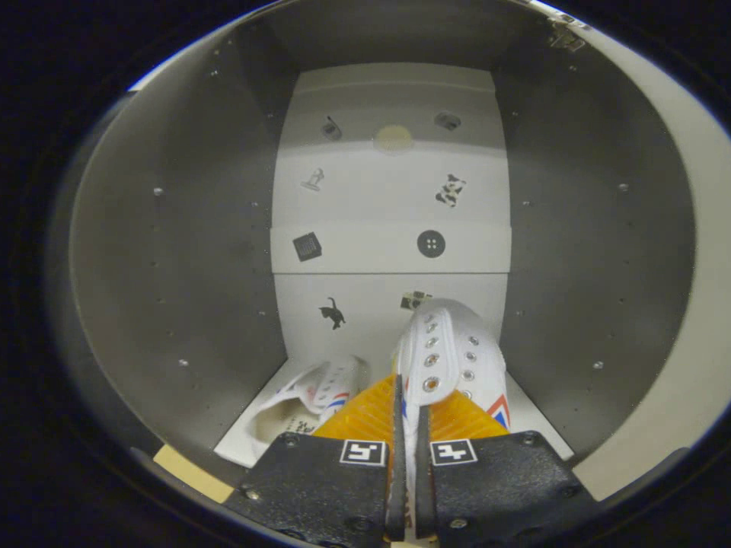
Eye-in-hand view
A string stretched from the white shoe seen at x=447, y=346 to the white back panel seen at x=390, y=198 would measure 25 cm.
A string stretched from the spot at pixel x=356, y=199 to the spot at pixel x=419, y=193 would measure 9 cm.
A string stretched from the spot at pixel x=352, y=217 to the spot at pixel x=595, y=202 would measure 30 cm.
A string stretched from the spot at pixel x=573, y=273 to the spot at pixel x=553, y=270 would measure 4 cm.
